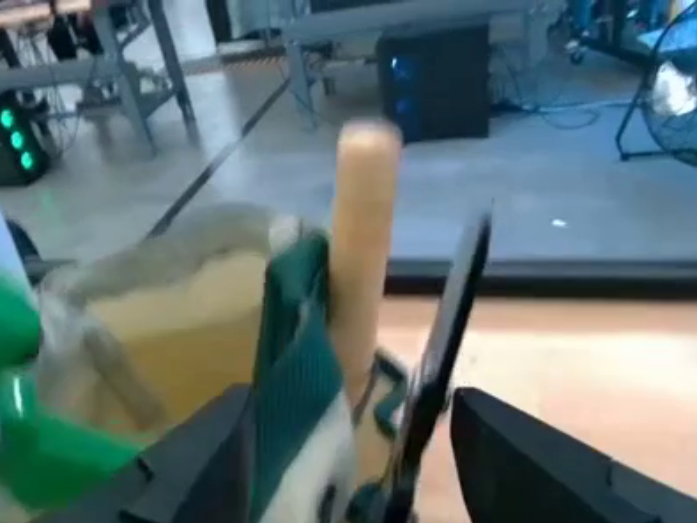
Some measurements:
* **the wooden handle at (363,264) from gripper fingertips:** 2.7 inches
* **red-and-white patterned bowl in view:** no
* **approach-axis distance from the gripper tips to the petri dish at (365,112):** no petri dish in view
